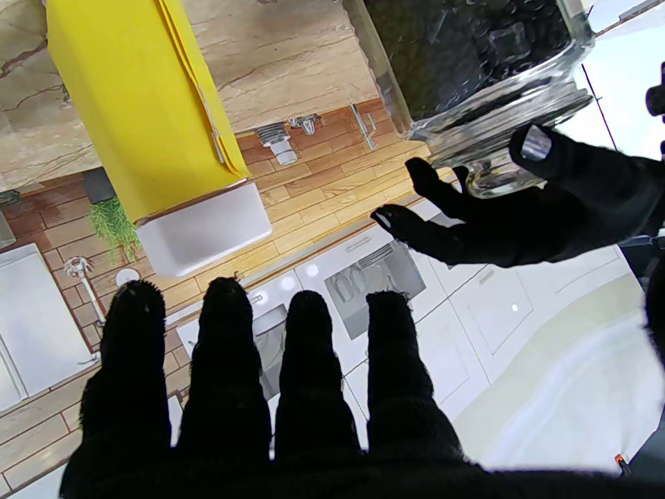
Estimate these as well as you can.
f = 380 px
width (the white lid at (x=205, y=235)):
3.1 centimetres.
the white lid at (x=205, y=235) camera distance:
19.1 centimetres.
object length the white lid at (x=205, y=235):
6.8 centimetres.
